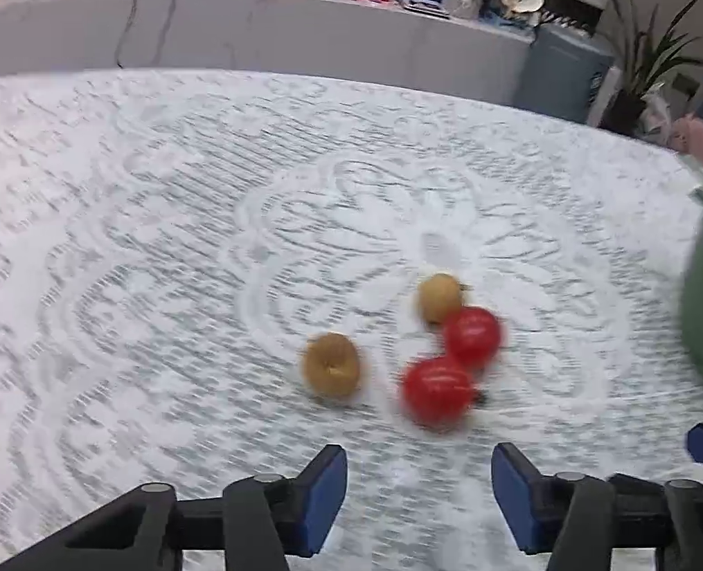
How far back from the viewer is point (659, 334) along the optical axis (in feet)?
0.99

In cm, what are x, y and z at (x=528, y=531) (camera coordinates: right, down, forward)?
(3.6, 5.1, 9.4)

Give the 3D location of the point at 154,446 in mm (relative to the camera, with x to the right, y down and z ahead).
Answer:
(-81, 62, 190)

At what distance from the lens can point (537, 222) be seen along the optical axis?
1.230 feet

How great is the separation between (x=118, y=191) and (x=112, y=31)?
4.314 feet

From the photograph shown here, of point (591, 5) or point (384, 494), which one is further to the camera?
point (591, 5)

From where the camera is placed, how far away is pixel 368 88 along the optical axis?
520mm

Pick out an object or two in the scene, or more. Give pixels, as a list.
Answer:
- lace tablecloth (138, 257)

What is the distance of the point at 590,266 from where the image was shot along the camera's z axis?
34.5cm

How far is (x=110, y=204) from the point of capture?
30.0 centimetres

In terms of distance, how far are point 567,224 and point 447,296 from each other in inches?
7.28

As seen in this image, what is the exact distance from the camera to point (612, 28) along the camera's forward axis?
1.69m

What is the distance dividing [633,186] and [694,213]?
0.09 m

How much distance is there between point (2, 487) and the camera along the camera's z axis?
160 mm

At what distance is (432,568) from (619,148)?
57.4 centimetres

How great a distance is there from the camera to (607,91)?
5.355 feet

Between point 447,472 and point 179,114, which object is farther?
point 179,114
